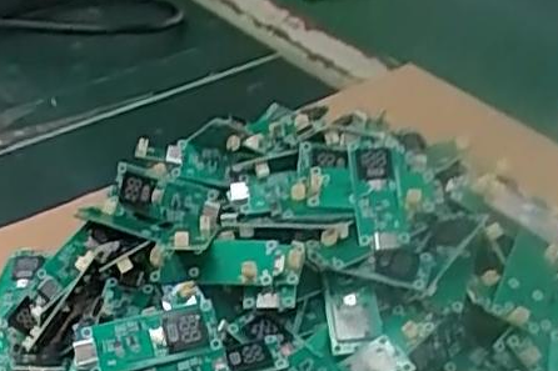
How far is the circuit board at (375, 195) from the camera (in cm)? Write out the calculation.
Opposite edges: (366, 143), (378, 248)
Actual span: about 4.1 cm
Span in the image = sqrt((378 - 366)^2 + (248 - 143)^2) = 106 px
Focal length: about 790 px
Distance = focal length * actual span / span in the image = 790 * 4.1 / 106 = 30.6 cm
